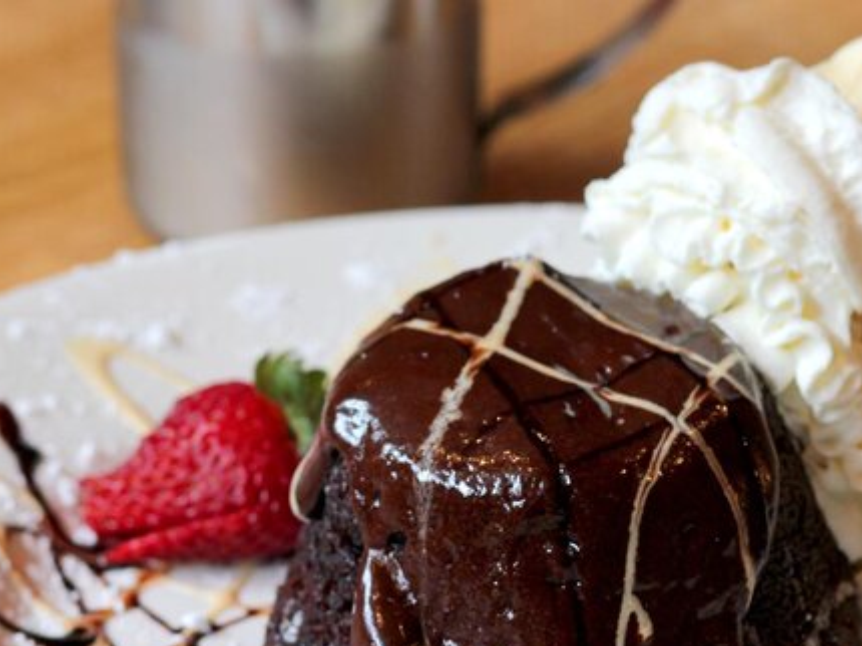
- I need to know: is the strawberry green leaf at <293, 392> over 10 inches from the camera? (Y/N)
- Y
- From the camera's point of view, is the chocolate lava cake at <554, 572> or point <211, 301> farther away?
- Point <211, 301>
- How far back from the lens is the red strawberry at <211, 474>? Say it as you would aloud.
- Twenty inches
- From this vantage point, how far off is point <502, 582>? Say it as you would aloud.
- Eighteen inches
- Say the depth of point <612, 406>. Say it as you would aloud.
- Eighteen inches
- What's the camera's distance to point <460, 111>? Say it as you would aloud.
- Twenty-five inches
